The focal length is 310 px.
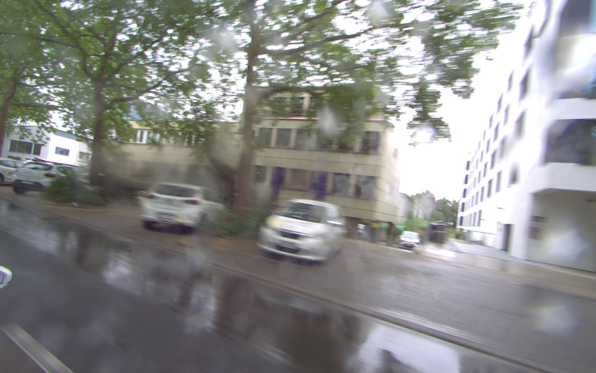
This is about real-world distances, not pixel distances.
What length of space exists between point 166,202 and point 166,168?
2223 cm

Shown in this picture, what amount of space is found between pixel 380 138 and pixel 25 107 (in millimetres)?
23525

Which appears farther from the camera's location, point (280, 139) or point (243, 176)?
point (280, 139)

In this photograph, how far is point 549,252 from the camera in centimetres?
1682

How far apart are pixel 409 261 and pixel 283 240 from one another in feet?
16.4

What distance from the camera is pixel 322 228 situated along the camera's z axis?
7320 mm

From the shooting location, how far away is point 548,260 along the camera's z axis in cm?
1681

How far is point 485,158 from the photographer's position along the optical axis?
4176cm

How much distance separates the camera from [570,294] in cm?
825

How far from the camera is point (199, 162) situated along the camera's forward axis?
89.1ft

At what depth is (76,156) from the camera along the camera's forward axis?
234ft

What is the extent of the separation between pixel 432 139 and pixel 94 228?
12823 millimetres

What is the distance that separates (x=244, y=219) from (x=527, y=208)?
17438 millimetres

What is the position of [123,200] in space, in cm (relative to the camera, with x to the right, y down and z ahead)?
(-823, 27, 1432)

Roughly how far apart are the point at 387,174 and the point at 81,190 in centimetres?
1742

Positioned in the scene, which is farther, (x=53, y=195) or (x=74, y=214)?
(x=53, y=195)

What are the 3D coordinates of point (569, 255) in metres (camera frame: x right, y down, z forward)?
(14.40, 3.12, 16.35)

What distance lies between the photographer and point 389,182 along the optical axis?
22036mm

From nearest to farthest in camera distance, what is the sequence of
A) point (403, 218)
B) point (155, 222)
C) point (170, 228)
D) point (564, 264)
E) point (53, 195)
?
point (155, 222)
point (170, 228)
point (53, 195)
point (564, 264)
point (403, 218)

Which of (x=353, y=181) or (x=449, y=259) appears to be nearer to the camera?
(x=449, y=259)

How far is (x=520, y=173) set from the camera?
2079 centimetres

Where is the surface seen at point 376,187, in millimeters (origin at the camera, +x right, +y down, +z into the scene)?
(4904, -439, 19584)

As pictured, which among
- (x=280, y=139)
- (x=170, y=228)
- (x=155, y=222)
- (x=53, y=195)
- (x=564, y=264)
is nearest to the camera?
(x=155, y=222)
